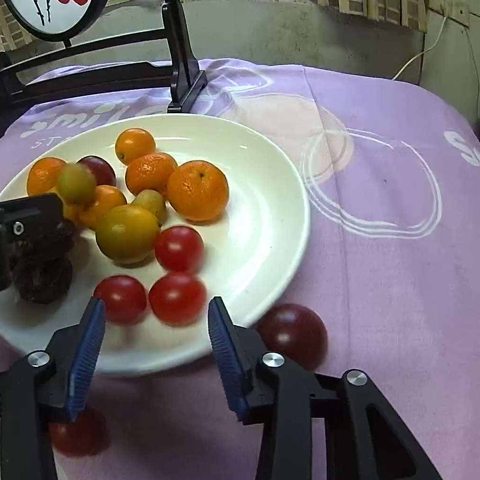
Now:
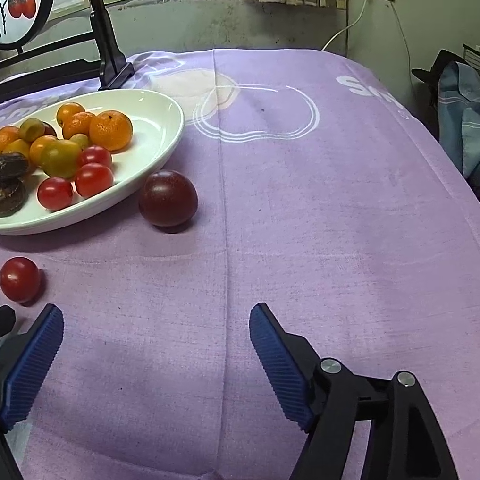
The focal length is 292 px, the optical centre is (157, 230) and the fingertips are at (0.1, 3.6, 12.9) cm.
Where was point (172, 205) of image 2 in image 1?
[298, 350]
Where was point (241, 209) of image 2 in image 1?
[368, 351]
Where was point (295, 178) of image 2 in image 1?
[428, 315]
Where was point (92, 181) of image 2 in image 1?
[179, 305]
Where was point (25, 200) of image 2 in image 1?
[72, 281]
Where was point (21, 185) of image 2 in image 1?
[66, 266]
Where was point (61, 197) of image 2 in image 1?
[132, 313]
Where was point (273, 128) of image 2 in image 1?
[400, 217]
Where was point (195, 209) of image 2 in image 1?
[324, 358]
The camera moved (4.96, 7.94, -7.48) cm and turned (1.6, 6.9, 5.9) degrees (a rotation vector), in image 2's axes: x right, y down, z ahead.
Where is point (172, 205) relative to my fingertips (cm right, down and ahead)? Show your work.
Same point in image 1: (298, 350)
Lens distortion: too large to triangulate
Estimated depth: about 19.4 cm
Right of the camera = (x - centre x) * depth / focal length = (172 - 157) * 19.4 / 292 = 1.0 cm
Down from the camera = (y - centre y) * depth / focal length = (205 - 230) * 19.4 / 292 = -1.7 cm
Offset = (right, down, depth) - fingertips = (1.0, -1.7, 19.4) - (0.1, 3.6, 12.9) = (0.9, -5.3, 6.5) cm
If I closed now, would that point be between the fingertips? no
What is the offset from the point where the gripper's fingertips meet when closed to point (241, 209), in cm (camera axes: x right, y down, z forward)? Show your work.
Same point in image 1: (368, 351)
Lens distortion: too large to triangulate
Estimated depth: about 20.9 cm
Right of the camera: about 6.2 cm
Down from the camera: about -1.6 cm
Offset = (right, down, depth) - fingertips = (6.2, -1.6, 20.9) - (0.1, 3.6, 12.9) = (6.1, -5.2, 8.0) cm
If I closed now, would that point be between the fingertips? no
